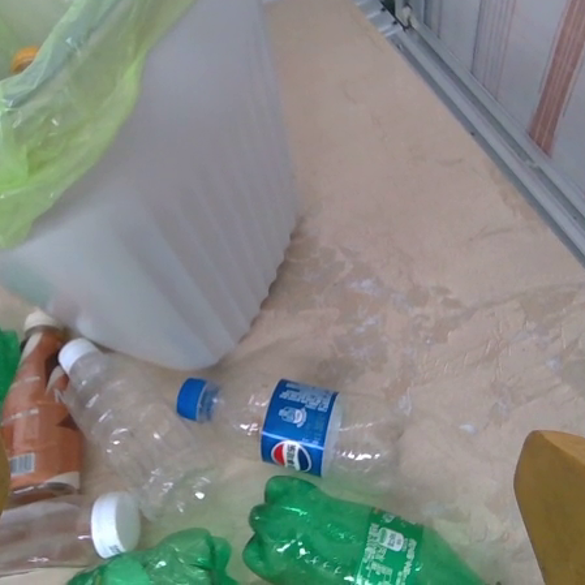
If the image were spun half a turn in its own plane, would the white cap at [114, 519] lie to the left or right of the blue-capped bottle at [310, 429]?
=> right
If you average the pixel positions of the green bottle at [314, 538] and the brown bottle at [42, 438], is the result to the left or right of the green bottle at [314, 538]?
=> left
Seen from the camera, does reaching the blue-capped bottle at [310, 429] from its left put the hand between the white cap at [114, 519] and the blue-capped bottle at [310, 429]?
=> yes
